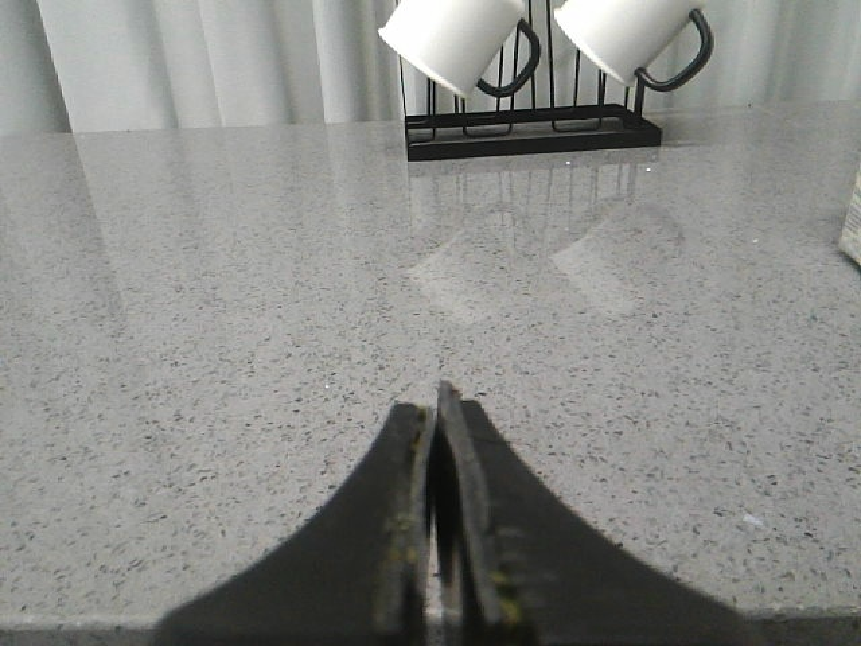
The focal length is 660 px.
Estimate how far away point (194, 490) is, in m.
0.218
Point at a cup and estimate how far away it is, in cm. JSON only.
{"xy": [450, 39], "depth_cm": 50.7}
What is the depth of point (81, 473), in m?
0.229
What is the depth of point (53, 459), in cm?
23.5
